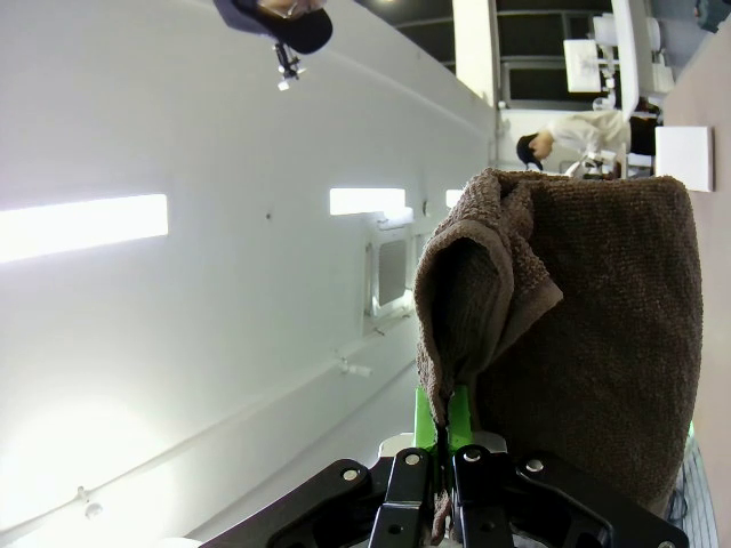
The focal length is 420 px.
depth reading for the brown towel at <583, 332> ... 0.12 metres
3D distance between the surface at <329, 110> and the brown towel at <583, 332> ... 2.62 metres
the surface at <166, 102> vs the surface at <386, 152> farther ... The surface at <386, 152>
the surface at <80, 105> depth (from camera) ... 1.21 metres
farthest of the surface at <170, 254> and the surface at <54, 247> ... The surface at <170, 254>
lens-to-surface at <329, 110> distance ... 2.47 metres
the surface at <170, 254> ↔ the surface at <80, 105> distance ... 0.74 metres
